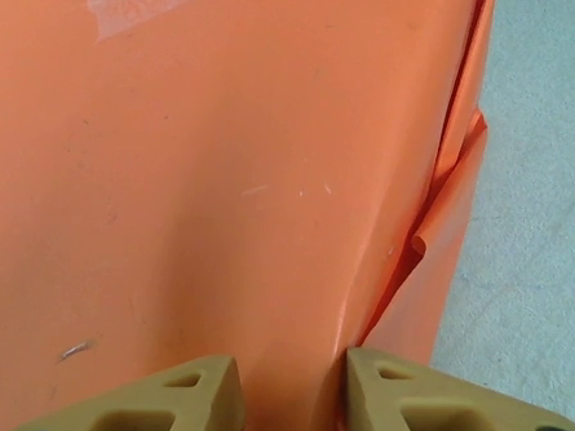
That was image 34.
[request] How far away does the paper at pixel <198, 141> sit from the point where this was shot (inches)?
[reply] 4.0 in
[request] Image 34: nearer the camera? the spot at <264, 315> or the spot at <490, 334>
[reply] the spot at <264, 315>
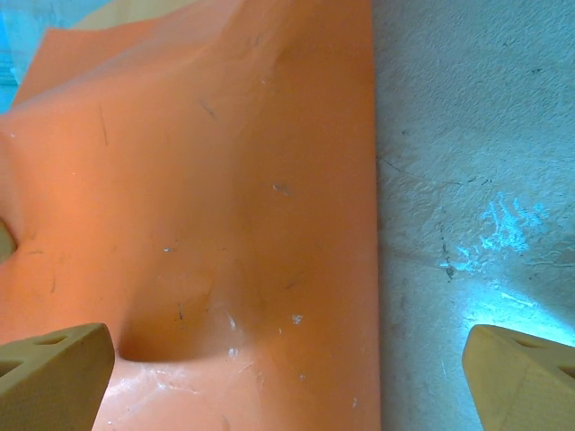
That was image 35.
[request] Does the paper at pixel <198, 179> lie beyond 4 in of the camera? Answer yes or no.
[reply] no
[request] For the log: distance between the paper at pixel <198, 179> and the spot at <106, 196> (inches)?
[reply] 1.3 in
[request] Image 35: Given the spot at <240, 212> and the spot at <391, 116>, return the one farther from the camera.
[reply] the spot at <391, 116>
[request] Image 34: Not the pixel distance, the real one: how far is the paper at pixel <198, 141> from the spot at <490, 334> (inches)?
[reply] 3.9 in
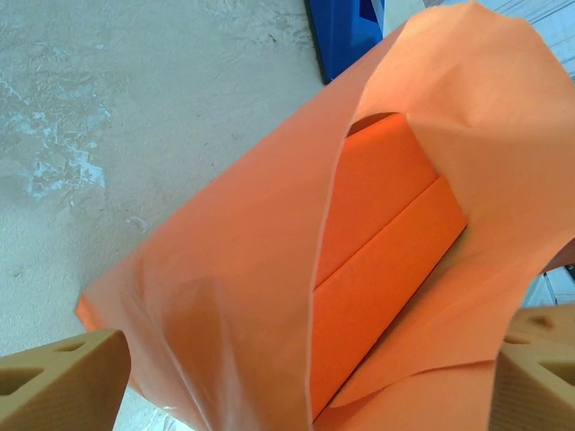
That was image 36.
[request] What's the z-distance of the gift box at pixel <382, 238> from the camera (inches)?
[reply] 5.8 in
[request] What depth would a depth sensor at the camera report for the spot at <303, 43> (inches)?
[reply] 14.3 in
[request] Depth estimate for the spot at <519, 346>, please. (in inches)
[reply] 2.9 in
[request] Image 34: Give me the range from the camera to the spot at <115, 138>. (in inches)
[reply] 4.3 in
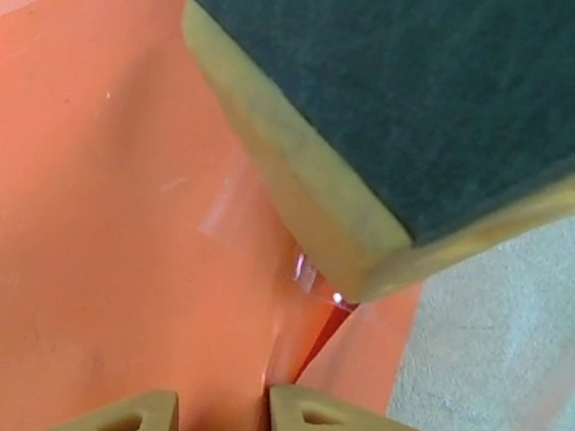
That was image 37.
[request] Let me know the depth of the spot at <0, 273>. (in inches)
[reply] 5.0 in
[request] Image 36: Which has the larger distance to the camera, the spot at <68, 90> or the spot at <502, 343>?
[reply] the spot at <68, 90>
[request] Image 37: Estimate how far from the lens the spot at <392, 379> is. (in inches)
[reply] 5.8 in
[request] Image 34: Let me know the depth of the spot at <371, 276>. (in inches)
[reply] 3.5 in
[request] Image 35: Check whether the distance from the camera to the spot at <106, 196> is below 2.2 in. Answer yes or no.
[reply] no
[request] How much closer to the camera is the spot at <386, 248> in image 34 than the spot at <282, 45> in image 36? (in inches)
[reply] 10.0 in
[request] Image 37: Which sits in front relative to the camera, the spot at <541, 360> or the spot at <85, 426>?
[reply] the spot at <85, 426>
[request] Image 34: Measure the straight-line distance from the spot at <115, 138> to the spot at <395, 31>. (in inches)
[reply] 2.5 in
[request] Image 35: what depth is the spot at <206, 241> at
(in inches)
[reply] 3.4 in
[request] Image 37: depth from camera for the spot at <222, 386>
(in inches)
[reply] 3.6 in
